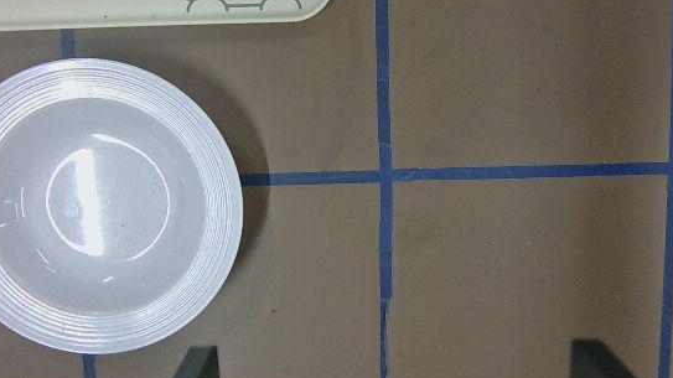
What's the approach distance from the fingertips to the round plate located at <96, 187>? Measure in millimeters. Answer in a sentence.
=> For the fingertips to be even with the round plate located at <96, 187>, the arm must advance 289 millimeters.
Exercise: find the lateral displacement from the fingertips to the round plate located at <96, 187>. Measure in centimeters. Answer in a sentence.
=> In the left-right direction, the round plate located at <96, 187> is displaced from the claw by 21.0 centimeters to the left.
